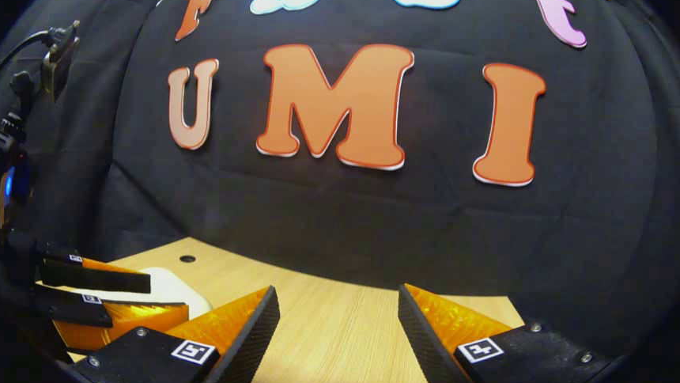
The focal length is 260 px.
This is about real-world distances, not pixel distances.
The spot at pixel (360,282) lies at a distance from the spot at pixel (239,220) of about 38.4 centimetres.
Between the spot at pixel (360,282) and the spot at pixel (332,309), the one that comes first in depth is the spot at pixel (332,309).
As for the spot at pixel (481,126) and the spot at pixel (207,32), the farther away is the spot at pixel (207,32).
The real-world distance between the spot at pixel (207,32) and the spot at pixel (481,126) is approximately 83.0 centimetres.
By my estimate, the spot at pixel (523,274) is 49.5 centimetres from the camera.
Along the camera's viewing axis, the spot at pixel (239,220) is 67.8 centimetres out.
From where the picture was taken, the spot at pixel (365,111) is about 49.5 centimetres away.
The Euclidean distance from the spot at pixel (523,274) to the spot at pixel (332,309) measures 49.4 centimetres.
